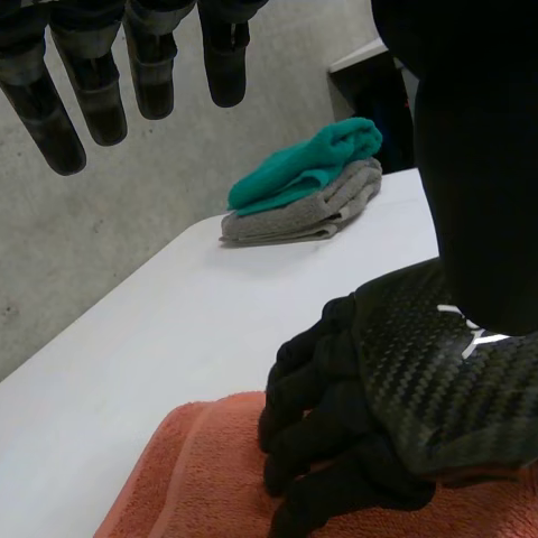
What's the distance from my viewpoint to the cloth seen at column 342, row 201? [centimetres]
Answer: I'd estimate 56.9 cm.
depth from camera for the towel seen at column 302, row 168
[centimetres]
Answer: 56.8 cm.
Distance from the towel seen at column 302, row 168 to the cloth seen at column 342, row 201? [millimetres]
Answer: Estimated: 67 mm.
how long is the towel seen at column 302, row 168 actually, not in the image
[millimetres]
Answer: Looks like 244 mm.
